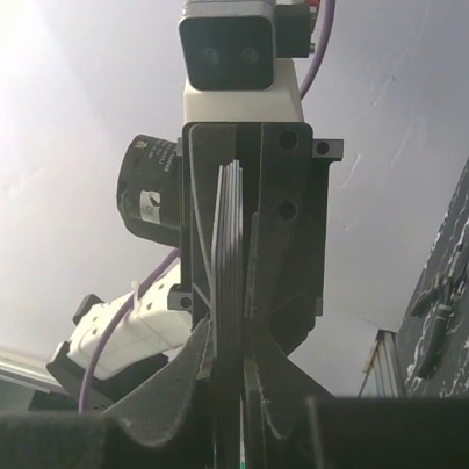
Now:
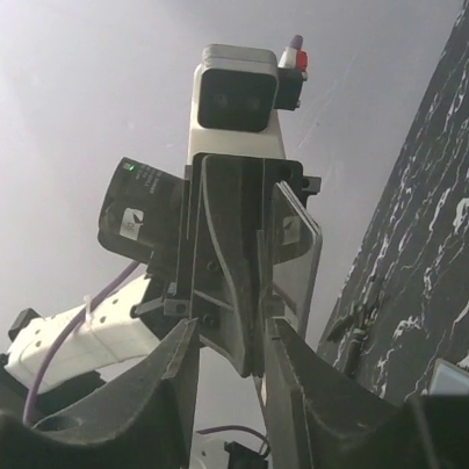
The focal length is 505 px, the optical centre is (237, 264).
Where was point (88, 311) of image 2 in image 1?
[137, 298]
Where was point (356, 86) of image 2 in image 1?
[437, 29]
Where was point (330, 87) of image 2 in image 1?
[406, 34]
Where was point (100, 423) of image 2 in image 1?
on the gripper
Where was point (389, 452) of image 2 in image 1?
on the gripper
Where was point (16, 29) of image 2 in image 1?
[75, 12]
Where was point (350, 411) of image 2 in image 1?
on the gripper
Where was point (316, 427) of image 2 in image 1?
on the gripper
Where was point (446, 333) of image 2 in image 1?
out of view
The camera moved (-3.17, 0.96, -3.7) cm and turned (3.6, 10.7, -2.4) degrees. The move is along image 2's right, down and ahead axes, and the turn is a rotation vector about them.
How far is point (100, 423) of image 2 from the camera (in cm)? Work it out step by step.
Match in image 1: it moves with the camera, so can't triangulate
Estimated depth ≈ 7.1 cm
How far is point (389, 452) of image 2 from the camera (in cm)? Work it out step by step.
Match in image 1: it moves with the camera, so can't triangulate
Estimated depth ≈ 4.2 cm
